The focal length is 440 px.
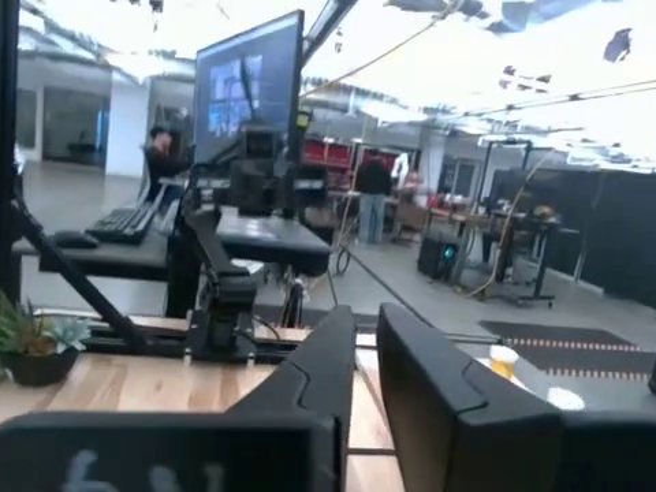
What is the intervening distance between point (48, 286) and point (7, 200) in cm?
282.1

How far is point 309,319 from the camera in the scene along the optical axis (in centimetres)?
334.4

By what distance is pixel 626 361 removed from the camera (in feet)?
11.291

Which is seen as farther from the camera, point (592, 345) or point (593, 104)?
point (593, 104)

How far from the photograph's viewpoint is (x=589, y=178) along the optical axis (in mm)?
5217

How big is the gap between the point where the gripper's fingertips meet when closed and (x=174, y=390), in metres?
0.642

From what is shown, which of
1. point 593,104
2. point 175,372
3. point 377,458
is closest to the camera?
point 377,458

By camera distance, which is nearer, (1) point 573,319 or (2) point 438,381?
(2) point 438,381

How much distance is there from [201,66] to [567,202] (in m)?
4.785

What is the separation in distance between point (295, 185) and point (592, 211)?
563.5 centimetres

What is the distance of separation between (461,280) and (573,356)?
166.6 centimetres

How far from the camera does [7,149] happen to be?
2.161ft

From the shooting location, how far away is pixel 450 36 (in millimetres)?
4934

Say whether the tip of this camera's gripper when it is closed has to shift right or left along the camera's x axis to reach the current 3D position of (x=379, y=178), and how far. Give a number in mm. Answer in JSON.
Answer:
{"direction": "right", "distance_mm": 581}

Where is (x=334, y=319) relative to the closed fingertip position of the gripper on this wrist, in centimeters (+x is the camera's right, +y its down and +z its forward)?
(-0.8, -0.4, -1.5)

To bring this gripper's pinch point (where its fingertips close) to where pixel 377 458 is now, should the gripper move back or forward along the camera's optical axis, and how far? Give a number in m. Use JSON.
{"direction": "forward", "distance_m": 0.480}

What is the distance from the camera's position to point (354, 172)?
16.705 feet

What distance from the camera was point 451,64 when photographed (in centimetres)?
500.5

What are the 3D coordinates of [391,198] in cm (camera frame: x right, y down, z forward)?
(74.7, -55.5, 525.1)

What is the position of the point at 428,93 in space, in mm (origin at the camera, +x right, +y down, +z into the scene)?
(1150, -1747, 5098)

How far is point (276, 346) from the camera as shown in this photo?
0.849 meters

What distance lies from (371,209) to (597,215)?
273.3cm

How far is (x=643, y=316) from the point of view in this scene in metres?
4.911

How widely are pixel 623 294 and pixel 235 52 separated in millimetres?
5479

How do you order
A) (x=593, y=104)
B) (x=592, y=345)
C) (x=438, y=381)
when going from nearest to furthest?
(x=438, y=381) → (x=592, y=345) → (x=593, y=104)

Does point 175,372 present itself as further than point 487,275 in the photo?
No

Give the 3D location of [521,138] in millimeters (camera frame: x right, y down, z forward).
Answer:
(2264, -1257, 5208)
